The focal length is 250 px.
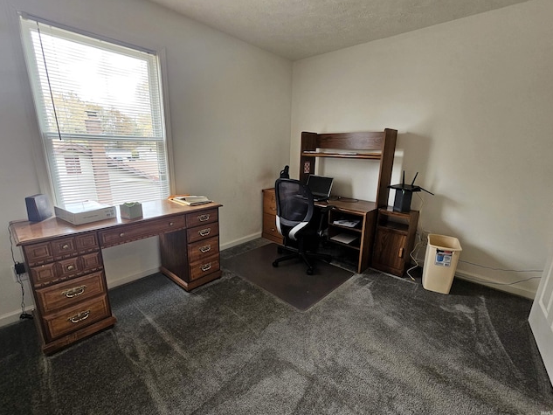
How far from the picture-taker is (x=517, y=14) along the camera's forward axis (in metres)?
2.10

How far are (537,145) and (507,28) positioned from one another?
105 cm

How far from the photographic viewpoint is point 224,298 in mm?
2251

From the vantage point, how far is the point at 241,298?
2256 mm

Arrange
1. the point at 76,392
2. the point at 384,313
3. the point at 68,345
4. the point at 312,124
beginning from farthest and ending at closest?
the point at 312,124 → the point at 384,313 → the point at 68,345 → the point at 76,392

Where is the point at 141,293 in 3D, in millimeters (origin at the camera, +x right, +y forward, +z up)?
(-1246, 2283, -799)

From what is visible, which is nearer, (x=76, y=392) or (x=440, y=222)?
(x=76, y=392)

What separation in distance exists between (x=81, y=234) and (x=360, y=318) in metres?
2.13

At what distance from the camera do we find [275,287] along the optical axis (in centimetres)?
245

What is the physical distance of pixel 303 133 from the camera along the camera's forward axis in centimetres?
327

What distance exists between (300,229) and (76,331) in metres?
1.95

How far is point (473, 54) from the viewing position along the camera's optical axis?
7.62 feet

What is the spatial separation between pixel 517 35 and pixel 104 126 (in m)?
3.62

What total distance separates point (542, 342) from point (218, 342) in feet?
7.22

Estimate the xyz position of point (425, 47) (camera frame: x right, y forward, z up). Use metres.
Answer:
(1.54, 2.56, 1.65)

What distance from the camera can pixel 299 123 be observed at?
3.78 meters

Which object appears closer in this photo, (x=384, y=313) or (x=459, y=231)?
(x=384, y=313)

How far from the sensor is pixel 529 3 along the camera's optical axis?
6.71ft

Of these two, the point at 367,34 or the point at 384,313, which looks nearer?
the point at 384,313

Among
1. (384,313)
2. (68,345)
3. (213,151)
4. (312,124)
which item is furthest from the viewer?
(312,124)

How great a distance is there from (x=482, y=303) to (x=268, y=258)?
7.01ft

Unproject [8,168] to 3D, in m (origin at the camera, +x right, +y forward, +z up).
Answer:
(-1.90, 1.74, 0.28)

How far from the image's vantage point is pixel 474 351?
1.71m
